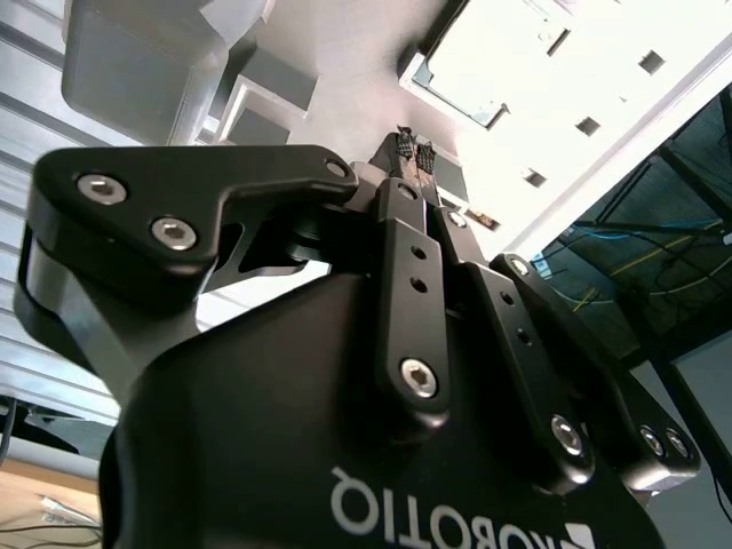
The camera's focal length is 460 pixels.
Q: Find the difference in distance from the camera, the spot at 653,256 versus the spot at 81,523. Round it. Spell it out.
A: Thirty-three centimetres.
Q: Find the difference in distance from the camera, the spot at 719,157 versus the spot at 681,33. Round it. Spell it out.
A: Eighty-seven centimetres.
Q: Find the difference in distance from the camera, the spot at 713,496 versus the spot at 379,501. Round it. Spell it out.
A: Ninety-seven centimetres.
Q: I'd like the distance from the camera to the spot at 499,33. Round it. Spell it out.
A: Twenty centimetres.
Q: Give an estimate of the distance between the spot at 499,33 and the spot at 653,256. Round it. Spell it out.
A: One hundred thirty-five centimetres.
